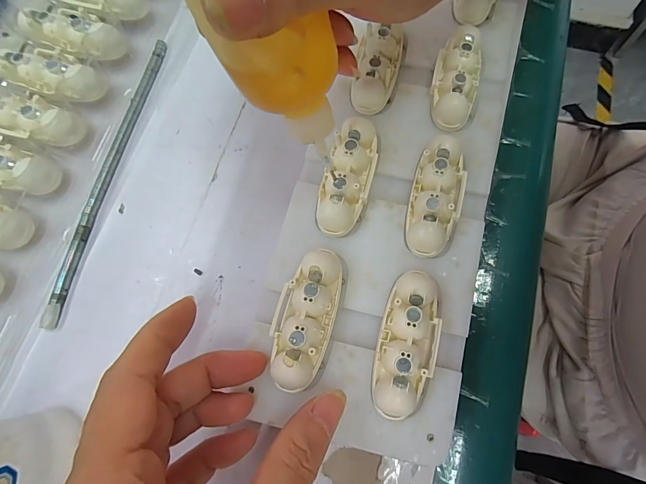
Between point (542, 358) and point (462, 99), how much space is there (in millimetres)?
282

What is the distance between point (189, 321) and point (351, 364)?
2.84 inches

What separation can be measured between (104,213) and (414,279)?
179mm

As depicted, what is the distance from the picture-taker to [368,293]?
175mm

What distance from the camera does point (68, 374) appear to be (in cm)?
19.5

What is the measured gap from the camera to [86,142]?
0.237 metres

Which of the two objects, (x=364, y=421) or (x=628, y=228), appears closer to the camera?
(x=364, y=421)

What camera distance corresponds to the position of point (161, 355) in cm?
14.0

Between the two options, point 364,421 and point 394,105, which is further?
point 394,105

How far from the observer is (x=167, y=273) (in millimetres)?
208

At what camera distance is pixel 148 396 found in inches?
5.00

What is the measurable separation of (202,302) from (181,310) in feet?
0.141

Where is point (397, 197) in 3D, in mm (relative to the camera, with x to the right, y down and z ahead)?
(40, -23, 188)

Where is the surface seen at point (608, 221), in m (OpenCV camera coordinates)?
(0.276, -0.019, 0.325)

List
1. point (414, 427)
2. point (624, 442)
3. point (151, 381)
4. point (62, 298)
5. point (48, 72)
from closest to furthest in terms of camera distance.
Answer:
point (151, 381) < point (414, 427) < point (62, 298) < point (48, 72) < point (624, 442)

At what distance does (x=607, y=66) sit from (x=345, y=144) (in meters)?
1.464

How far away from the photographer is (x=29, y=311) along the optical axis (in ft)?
0.694

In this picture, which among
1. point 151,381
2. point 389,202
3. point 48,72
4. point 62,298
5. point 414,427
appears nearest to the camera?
point 151,381

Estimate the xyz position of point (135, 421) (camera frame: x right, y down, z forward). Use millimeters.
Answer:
(-57, 55, 119)

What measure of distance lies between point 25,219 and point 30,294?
0.133 feet

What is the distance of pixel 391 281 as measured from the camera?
175 mm

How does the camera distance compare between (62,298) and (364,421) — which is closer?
(364,421)

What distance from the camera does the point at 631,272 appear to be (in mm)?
294
